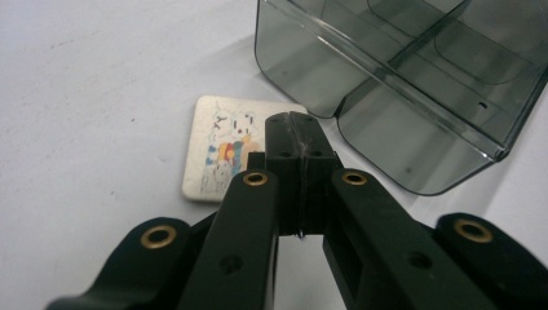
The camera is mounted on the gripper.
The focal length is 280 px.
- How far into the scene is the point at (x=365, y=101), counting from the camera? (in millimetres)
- ~125mm
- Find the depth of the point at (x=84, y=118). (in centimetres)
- ~13cm
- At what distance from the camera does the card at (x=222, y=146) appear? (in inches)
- ~5in
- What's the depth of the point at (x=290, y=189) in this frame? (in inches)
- ~3in
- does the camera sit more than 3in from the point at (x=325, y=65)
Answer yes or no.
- Yes
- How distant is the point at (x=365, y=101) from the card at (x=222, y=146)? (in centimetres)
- ~7cm
